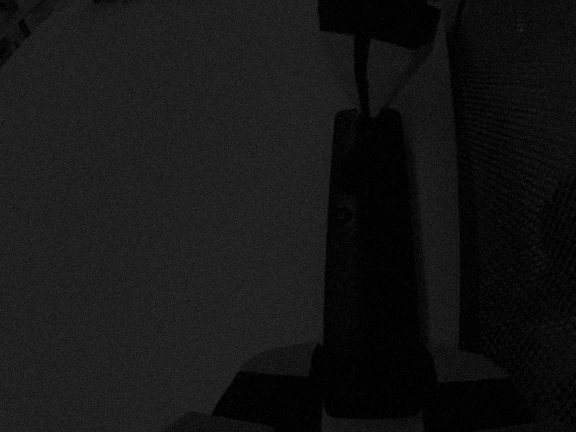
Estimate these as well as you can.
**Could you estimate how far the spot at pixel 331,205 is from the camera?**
Looks like 14.9 cm.

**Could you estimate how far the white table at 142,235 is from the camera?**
About 18.7 cm from the camera.

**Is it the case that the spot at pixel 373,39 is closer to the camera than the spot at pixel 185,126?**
yes

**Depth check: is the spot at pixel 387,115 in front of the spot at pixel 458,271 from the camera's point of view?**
no

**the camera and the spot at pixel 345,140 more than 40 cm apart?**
no

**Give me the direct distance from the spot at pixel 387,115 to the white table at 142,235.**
It comes to 15.9 cm.

